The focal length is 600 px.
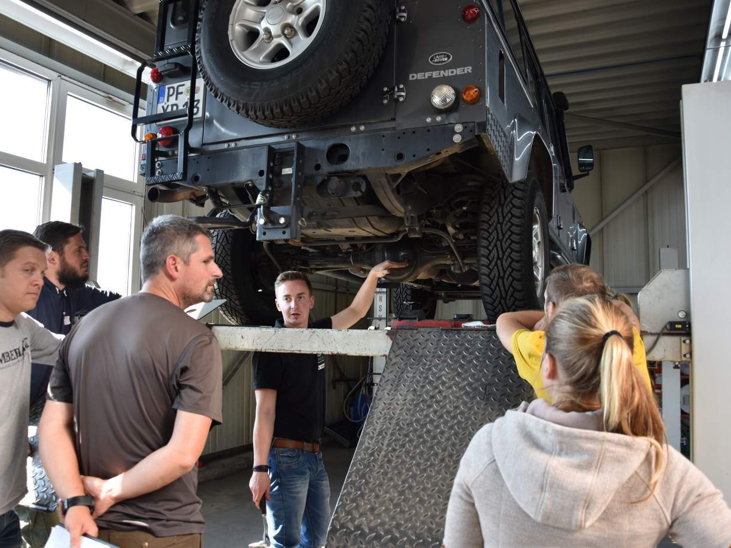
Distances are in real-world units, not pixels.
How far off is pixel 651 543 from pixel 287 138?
2395mm

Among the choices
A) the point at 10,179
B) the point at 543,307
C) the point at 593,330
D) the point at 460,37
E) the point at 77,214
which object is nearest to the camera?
the point at 593,330

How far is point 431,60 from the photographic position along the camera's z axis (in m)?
2.77

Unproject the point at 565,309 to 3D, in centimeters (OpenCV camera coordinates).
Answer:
(42, 8, 128)

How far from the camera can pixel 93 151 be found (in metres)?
5.79

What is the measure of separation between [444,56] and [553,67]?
584cm

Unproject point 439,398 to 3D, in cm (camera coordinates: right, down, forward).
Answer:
(26, 44, 214)

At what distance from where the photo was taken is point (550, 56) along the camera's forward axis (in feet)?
24.8

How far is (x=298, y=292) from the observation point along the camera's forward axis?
3220 mm

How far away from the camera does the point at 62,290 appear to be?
9.83ft

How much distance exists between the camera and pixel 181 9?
340cm

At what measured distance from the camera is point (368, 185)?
315cm

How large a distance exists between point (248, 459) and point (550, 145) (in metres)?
5.84

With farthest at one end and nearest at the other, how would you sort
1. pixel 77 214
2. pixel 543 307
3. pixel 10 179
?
1. pixel 10 179
2. pixel 77 214
3. pixel 543 307

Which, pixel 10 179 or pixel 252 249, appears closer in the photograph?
pixel 252 249

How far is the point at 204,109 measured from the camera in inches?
128

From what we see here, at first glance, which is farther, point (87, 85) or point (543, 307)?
point (87, 85)

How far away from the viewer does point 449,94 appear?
2.67 m

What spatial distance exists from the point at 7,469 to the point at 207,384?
922 mm

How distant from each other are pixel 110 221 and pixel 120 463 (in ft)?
16.1

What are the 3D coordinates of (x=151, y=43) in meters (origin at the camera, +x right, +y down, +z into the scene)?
(-1.71, -1.84, 4.81)

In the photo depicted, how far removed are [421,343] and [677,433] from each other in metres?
1.01

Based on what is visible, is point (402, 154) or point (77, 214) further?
point (77, 214)
